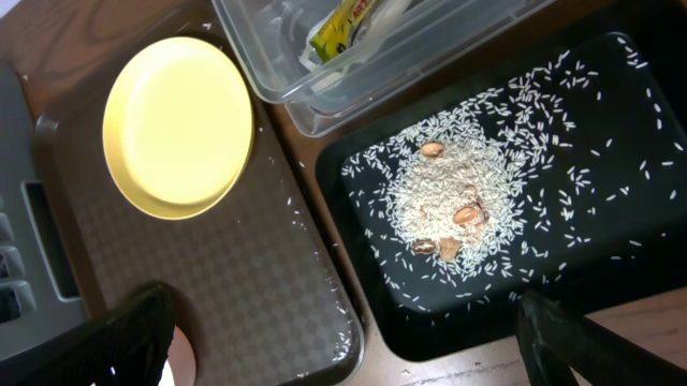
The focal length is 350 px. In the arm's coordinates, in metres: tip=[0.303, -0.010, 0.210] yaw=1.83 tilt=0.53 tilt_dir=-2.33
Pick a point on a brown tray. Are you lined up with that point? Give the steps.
Brown tray: pixel (268, 322)
Spot straight below the gripper: (413, 236)
Gap right in the image ≈ -0.140 m
Gap up in the image ≈ -0.091 m
Image right, in the arm's axes = (cos(yaw), sin(yaw)) = (cos(1.83), sin(1.83)) = (-0.256, 0.967)
Image up, in the arm's axes = (-sin(yaw), cos(yaw)) = (-0.967, -0.256)
Move = gap right × image right + gap up × image up = -0.140 × (-0.256, 0.967) + (-0.091) × (-0.967, -0.256) = (0.124, -0.112) m
Target = tip + move = (0.303, -0.010) + (0.124, -0.112) = (0.427, -0.122) m
Distance to move = √(0.124² + (-0.112)²) = 0.167 m
Lined up (within 0.02 m)? 0.167 ≥ 0.02, so no
